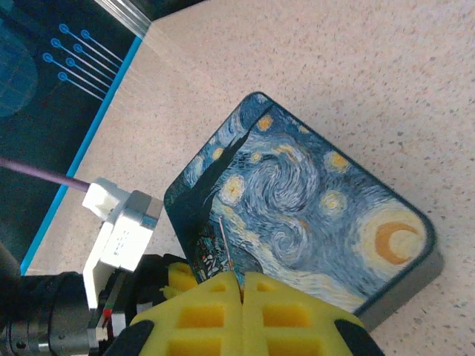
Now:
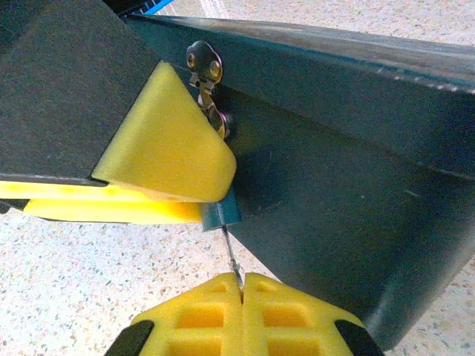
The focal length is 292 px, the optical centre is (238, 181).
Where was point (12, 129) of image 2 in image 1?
out of view
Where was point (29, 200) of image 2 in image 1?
out of view
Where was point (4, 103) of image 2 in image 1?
out of view
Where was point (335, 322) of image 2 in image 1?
on the gripper
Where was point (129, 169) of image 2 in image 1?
out of view
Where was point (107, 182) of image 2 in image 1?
out of view
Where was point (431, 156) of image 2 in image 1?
out of view
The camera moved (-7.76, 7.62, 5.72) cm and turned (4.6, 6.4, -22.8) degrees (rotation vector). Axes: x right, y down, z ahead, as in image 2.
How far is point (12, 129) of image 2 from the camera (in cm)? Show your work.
In image 1: out of view, so can't triangulate
Depth: about 6.2 cm
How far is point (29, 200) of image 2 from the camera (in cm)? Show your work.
In image 1: out of view, so can't triangulate
Depth: about 9.5 cm
